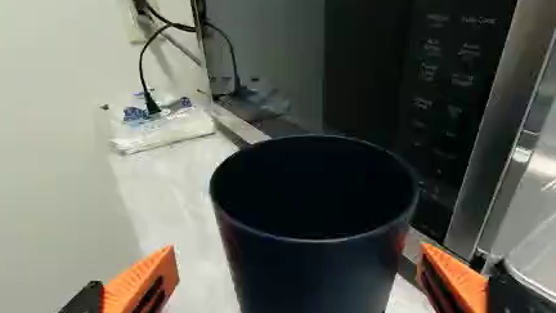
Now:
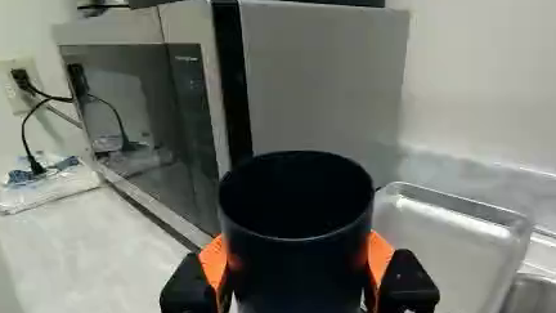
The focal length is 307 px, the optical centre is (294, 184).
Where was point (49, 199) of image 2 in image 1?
[164, 141]
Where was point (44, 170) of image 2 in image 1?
[158, 109]
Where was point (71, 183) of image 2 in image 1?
[185, 126]
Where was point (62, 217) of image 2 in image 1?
[179, 163]
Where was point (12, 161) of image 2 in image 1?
[126, 98]
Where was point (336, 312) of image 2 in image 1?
moved
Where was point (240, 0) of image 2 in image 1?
out of view
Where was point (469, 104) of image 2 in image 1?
out of view
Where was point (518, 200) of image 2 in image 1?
out of view
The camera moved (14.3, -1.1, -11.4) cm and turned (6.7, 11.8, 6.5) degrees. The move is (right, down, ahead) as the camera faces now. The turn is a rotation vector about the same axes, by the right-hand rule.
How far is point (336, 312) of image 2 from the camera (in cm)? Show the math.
Match in image 1: it moved, so can't triangulate
Depth ≈ 13.8 cm
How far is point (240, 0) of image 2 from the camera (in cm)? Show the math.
Match in image 1: out of view, so can't triangulate
Depth ≈ 25.6 cm
